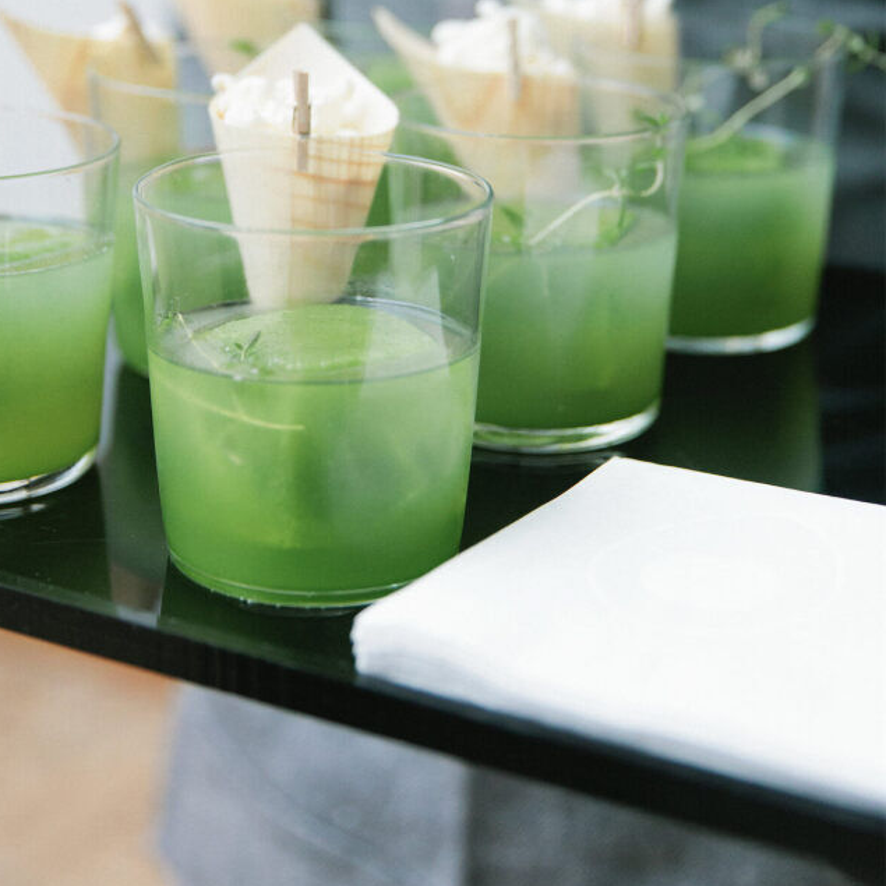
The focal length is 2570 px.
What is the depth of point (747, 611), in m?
0.53
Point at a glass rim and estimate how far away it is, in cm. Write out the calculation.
Position in the image: (332, 232)
Opposite edges: (133, 198), (490, 205)
Apparent size = √((490 − 133)² + (205 − 198)²) = 357 px
Actual size ≈ 8.0 cm
Depth = focal length × actual size / apparent size = 2570 × 8.0 / 357 = 57.6 cm
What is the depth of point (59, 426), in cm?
63.5
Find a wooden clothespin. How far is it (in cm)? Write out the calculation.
Position in the image: (302, 119)
Opposite edges: (299, 69), (303, 170)
Apparent size = √((303 − 299)² + (170 − 69)²) = 101 px
Actual size ≈ 2.3 cm
Depth = focal length × actual size / apparent size = 2570 × 2.3 / 101 = 58.5 cm
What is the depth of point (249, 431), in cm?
56.0
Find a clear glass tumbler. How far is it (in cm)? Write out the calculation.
Position in the image: (313, 381)
Opposite edges: (306, 606), (329, 180)
Apparent size = √((329 − 306)² + (606 − 180)²) = 427 px
Actual size ≈ 9.4 cm
Depth = focal length × actual size / apparent size = 2570 × 9.4 / 427 = 56.6 cm
